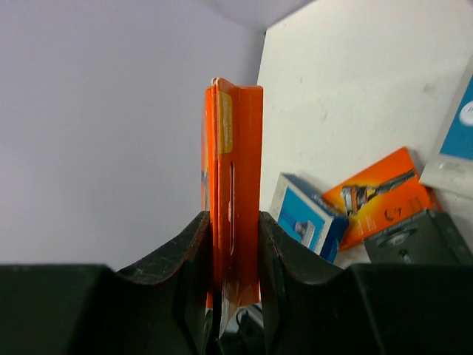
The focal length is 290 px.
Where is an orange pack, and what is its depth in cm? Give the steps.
Position in the image: (232, 117)
Endpoints: (232, 84), (232, 314)
Size in pixels = 314 - 84 = 230 px
Physical size ≈ 9.7 cm
Depth = focal length · physical size / size in pixels = 290 · 9.7 / 230 = 12.2 cm
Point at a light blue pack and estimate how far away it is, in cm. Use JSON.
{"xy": [299, 210], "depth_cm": 52.0}
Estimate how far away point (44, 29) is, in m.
0.616
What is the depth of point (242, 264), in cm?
13.1
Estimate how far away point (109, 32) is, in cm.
67.7
